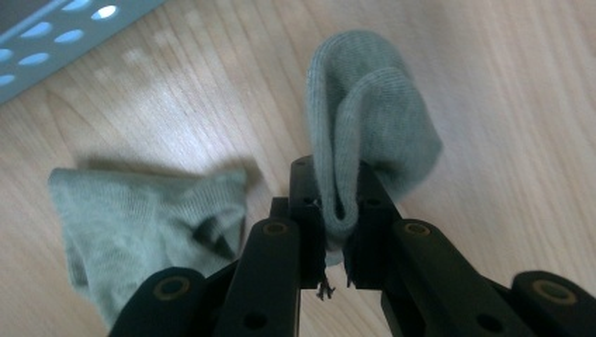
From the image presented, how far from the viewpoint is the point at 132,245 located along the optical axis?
4.58 inches

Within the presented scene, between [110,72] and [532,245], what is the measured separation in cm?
22.3

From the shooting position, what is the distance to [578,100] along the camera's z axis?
0.14 m

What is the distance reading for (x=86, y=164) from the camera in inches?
5.38

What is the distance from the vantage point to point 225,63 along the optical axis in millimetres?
129

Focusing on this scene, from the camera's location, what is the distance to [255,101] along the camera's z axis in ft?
0.44

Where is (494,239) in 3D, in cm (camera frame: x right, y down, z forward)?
(10.4, 3.8, 16.0)

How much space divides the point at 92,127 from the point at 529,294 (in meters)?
0.16

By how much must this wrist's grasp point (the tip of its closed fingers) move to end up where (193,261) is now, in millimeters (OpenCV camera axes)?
(-48, 29, 4)

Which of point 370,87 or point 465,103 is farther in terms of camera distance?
point 465,103

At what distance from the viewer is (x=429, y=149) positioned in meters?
0.12

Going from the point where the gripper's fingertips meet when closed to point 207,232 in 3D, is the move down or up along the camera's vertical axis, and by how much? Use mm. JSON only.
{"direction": "down", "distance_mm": 19}

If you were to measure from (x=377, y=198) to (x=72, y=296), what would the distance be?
163 millimetres

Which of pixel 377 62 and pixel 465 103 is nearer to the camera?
pixel 377 62

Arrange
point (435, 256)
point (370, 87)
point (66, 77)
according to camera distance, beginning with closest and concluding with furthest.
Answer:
1. point (435, 256)
2. point (370, 87)
3. point (66, 77)

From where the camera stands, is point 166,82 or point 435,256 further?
point 166,82

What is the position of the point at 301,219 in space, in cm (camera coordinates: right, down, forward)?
(0.1, 1.4, 8.0)

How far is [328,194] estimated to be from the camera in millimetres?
83

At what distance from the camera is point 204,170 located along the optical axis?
141mm

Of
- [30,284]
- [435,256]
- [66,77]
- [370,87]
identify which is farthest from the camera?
[30,284]

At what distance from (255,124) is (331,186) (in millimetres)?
64

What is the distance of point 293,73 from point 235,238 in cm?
7.5

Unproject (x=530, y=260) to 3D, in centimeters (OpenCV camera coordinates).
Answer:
(12.7, 5.0, 16.5)

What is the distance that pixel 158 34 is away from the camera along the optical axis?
0.409ft

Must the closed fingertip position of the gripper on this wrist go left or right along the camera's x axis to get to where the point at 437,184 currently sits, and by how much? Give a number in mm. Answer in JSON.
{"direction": "right", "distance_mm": 60}

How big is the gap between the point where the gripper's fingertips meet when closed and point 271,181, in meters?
0.04
